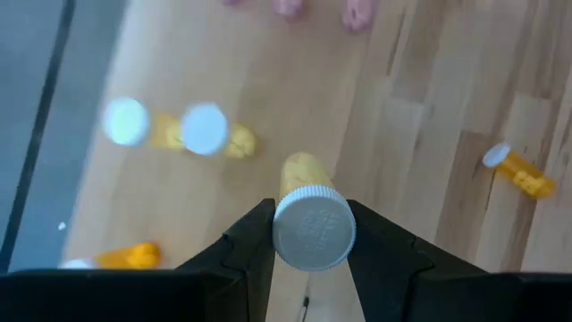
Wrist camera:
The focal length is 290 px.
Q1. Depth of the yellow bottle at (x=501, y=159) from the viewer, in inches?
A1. 11.3in

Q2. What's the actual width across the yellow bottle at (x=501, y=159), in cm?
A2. 2.4cm

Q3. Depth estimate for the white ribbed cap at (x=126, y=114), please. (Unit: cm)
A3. 15.9cm

